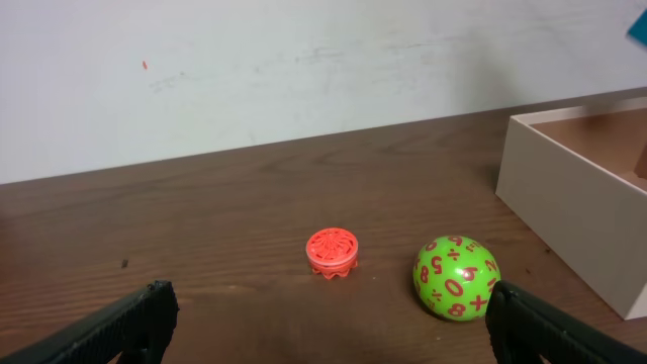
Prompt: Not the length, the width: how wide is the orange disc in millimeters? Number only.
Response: 49

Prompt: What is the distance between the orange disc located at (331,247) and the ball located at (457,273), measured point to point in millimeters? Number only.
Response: 125

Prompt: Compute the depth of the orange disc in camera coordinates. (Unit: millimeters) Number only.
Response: 321

